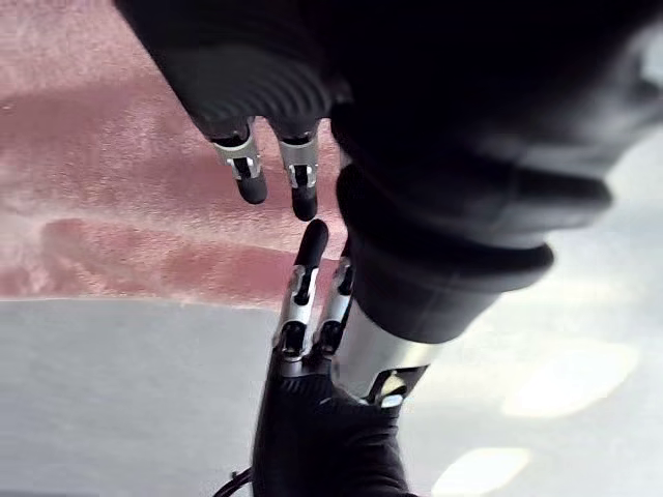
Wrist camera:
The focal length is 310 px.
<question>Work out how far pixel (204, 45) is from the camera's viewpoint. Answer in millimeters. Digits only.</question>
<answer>62</answer>
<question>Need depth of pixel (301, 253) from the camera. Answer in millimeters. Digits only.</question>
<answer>169</answer>
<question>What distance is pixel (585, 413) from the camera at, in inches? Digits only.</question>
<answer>22.6</answer>
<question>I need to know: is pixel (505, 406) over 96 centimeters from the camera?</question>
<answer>no</answer>
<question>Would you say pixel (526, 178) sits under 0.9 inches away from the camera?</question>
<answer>no</answer>
